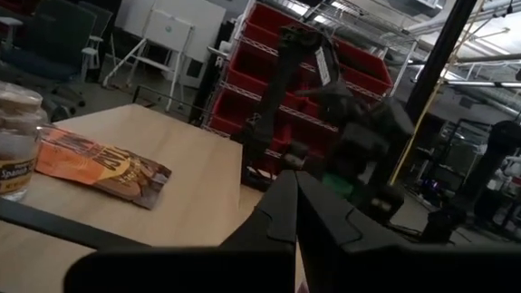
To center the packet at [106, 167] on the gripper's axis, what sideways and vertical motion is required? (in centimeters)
Aligning the claw with the packet at [106, 167] in the gripper's own frame takes 14.2 cm to the left and 5.1 cm down.
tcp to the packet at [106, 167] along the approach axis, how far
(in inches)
The packet at [106, 167] lies ahead of the gripper tips, along the gripper axis, by 4.6 in.
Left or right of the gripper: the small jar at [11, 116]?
In the photo, the small jar at [11, 116] is found to the left of the gripper.
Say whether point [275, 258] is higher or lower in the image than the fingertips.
In the image, point [275, 258] appears lower than the fingertips.
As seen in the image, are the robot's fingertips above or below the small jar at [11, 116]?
In the image, the robot's fingertips are below the small jar at [11, 116].
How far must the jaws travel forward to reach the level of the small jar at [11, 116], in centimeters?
The forward distance from the fingertips along the gripper's pointing direction to the small jar at [11, 116] is 5.2 cm.
